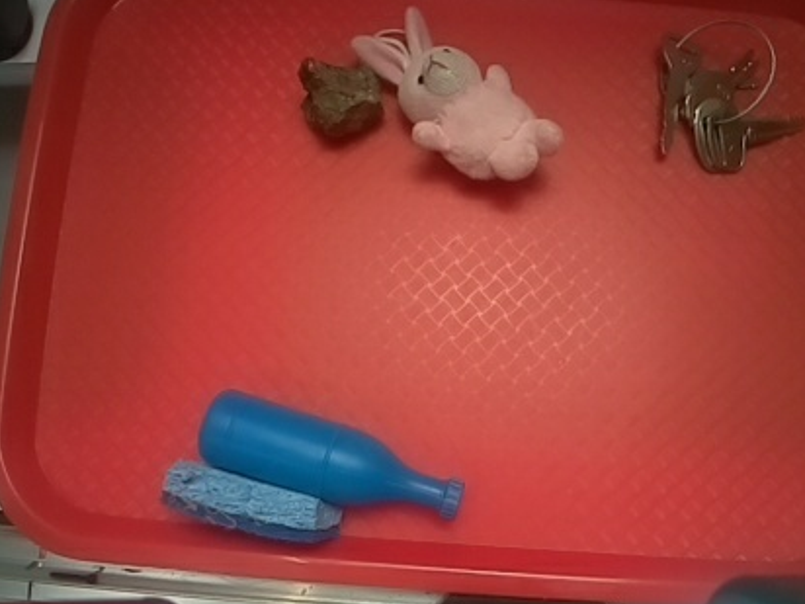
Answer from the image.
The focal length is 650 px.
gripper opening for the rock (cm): 3.6
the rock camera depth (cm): 27.9
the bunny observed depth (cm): 27.1
